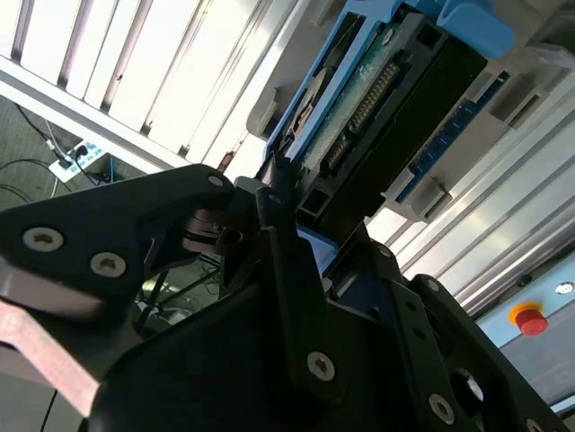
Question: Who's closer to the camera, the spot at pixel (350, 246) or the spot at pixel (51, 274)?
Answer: The spot at pixel (51, 274), by the look of it.

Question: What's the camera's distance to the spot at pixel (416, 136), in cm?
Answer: About 11.1 cm from the camera.

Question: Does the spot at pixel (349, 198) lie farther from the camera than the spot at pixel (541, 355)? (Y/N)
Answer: N

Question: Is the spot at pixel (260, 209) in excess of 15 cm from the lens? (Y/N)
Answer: N

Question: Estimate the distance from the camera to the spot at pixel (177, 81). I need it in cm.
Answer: 31.6 cm.

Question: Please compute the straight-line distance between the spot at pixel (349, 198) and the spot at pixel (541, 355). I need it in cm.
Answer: 48.3 cm or so.

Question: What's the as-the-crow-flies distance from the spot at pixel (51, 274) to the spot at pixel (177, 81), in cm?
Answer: Roughly 29.1 cm in a straight line.

